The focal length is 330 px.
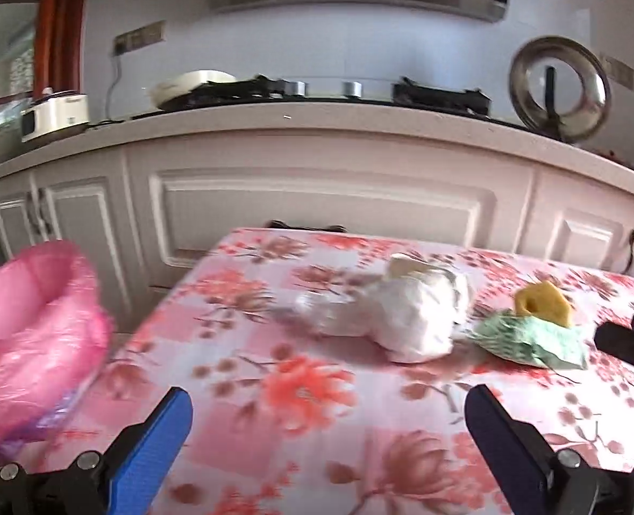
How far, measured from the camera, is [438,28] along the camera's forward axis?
31.39 inches

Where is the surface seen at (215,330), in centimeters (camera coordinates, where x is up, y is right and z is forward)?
(-6.8, -9.7, 30.2)

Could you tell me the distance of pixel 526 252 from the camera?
1.629ft

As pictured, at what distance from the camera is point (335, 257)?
1.458 feet

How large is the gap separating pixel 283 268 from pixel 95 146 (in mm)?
490

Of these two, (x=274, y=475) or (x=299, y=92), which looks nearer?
(x=274, y=475)

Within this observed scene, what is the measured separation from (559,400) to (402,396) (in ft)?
0.480

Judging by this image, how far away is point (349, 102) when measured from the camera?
44.2cm

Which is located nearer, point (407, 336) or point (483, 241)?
point (407, 336)

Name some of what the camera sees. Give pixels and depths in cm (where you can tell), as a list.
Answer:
- green net wrap [529, 344]
- round steel lid [558, 86]: 58.7 cm
- stove [353, 90]: 52.5 cm
- pink bag [12, 341]
- pink floral table [308, 427]: 20.6 cm
- crumpled white wad [411, 314]: 24.0 cm

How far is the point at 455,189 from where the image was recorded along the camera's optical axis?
48.3cm

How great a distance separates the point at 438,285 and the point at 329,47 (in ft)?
3.108

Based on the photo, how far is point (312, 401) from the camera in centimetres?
22.7

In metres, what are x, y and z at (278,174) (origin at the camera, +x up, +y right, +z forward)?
(0.136, -0.062, 0.529)

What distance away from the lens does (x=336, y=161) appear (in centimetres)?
50.0

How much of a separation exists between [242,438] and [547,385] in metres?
0.258

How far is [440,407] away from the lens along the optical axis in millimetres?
218

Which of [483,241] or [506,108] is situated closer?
[483,241]
